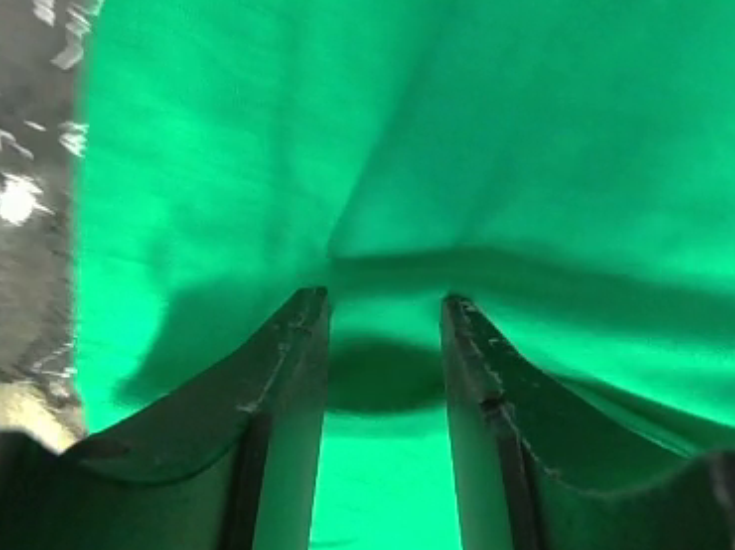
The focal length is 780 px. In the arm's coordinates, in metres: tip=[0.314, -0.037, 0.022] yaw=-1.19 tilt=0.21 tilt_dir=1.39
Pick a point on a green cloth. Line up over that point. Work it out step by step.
Green cloth: pixel (614, 36)
Spot straight below the gripper: (392, 286)
Error right in the image ≈ 0.031 m
Error up in the image ≈ 0.061 m
Image right, in the arm's axes = (cos(yaw), sin(yaw)) = (cos(-1.19), sin(-1.19)) = (0.372, -0.928)
Image up, in the arm's axes = (-sin(yaw), cos(yaw)) = (0.928, 0.372)
Move = error right * image right + error up * image up = 0.031 * (0.372, -0.928) + 0.061 * (0.928, 0.372) = (0.068, -0.006) m
Goal = tip + move = (0.314, -0.037) + (0.068, -0.006) = (0.382, -0.043) m
Length of the move = sqrt(0.068^2 + (-0.006)^2) = 0.068 m
Lined up before the move (within 0.02 m)? 0.068 >= 0.02, so no
